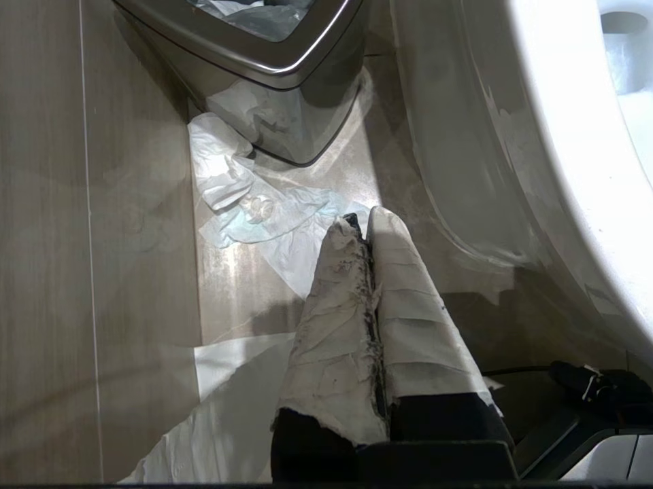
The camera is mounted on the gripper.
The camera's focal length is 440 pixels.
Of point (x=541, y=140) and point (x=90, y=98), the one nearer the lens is point (x=541, y=140).
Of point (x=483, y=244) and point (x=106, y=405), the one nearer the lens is point (x=106, y=405).
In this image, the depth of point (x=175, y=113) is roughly 61.3cm.
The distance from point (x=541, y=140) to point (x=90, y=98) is 37.2cm.
